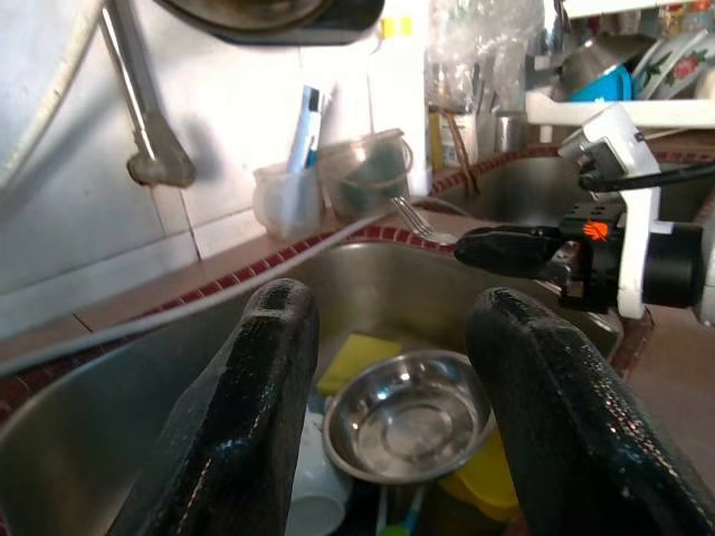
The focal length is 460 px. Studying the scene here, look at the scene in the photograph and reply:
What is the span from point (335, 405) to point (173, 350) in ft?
0.489

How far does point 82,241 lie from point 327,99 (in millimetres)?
276

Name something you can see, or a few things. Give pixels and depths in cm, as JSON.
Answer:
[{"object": "bowl", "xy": [408, 419], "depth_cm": 39.0}]

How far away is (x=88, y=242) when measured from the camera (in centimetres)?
40.8

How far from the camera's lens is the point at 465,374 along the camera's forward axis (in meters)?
0.395

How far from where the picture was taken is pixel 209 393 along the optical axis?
64 millimetres

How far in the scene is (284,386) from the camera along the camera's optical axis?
67mm

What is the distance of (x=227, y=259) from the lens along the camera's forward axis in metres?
0.489

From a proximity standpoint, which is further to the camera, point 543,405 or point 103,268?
point 103,268

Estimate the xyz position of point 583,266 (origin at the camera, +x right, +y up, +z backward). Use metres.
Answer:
(0.122, 0.000, -0.247)

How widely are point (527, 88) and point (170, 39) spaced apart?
2.174 ft

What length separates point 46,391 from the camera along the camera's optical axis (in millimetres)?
322

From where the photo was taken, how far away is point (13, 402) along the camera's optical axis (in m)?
0.309

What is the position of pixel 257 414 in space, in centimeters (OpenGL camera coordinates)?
(-1.4, -2.0, -6.1)

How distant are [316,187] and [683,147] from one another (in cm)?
61.0

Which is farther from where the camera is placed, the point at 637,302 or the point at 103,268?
the point at 103,268

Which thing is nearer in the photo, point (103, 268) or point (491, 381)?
point (491, 381)

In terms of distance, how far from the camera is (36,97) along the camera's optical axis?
0.356 metres
